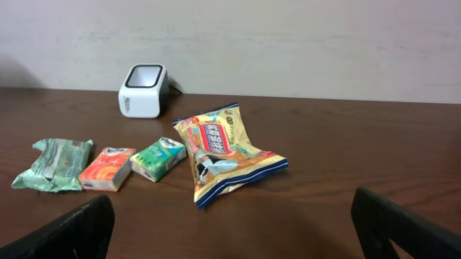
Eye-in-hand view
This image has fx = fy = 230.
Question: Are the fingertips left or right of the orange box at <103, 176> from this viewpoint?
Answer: right

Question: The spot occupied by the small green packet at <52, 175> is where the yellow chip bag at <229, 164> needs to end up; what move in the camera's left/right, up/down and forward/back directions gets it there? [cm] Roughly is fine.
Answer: left by 24 cm, then down by 2 cm, then forward by 1 cm

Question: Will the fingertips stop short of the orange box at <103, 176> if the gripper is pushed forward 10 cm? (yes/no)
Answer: yes

